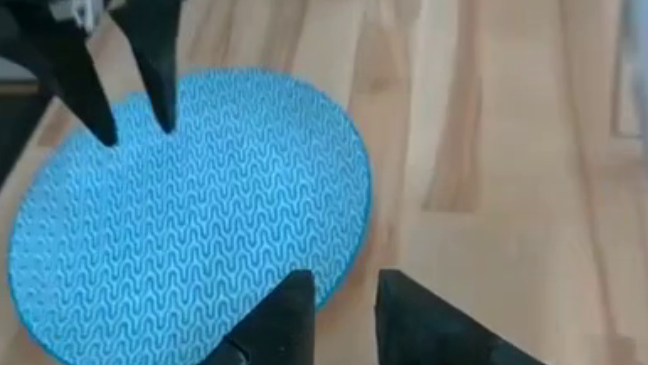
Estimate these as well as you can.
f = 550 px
farther of point 243,163 and point 271,34: point 271,34
which farther point 145,34 vs point 520,4: point 520,4
distance from point 147,110 to point 271,34: 11.5 centimetres
deeper object, point 147,110 vs point 36,340: point 147,110
est. distance point 381,44 to point 36,340: 28.6 centimetres
point 381,44 distance from lens: 39.4 centimetres
point 145,34–point 243,163 distance: 9.9 centimetres
